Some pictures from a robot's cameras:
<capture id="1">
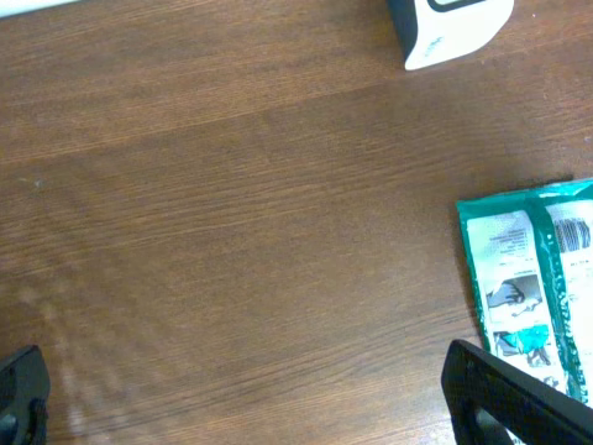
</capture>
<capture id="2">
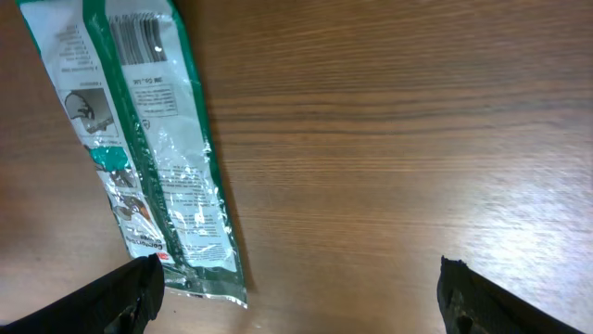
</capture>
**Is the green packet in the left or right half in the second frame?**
Left.

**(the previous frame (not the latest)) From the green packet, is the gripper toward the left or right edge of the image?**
Left.

